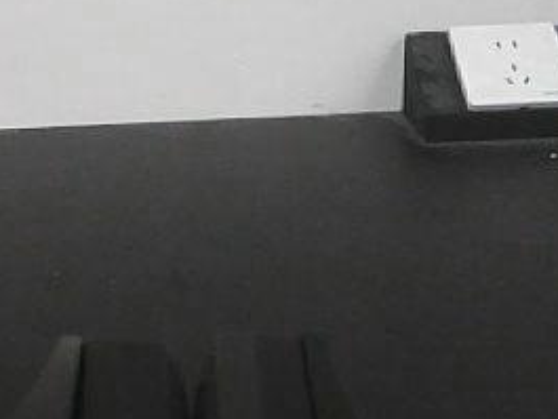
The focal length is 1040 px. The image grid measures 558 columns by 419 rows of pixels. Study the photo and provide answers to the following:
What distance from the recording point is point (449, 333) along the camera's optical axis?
0.525m

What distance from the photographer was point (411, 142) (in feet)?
2.624

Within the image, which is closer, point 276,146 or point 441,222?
point 441,222

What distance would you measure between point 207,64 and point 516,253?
333mm

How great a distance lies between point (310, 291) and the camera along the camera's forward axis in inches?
22.35

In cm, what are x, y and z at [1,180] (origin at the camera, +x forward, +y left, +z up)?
(73.0, 19.9, 2.1)

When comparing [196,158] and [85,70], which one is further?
[85,70]

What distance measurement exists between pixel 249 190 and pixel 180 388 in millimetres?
600

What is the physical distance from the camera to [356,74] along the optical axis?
0.857 meters

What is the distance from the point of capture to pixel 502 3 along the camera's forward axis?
0.846m

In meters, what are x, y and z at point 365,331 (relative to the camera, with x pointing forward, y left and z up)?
(0.527, -0.042, -0.060)

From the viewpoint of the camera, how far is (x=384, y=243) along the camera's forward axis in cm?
62.8

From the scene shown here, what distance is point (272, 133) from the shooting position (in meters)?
0.821

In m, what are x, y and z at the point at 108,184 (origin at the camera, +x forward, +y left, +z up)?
(0.724, 0.120, 0.018)

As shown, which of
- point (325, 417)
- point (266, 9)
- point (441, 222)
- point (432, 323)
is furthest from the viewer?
point (266, 9)

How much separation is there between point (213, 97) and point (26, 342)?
377 millimetres

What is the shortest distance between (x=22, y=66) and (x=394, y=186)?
32.3 cm

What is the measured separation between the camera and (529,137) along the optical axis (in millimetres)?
794

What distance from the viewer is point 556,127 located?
79.5 centimetres

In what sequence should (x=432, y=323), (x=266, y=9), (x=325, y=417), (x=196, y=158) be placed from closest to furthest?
(x=325, y=417) → (x=432, y=323) → (x=196, y=158) → (x=266, y=9)

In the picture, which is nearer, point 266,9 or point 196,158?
point 196,158

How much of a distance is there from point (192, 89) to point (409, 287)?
1.113ft
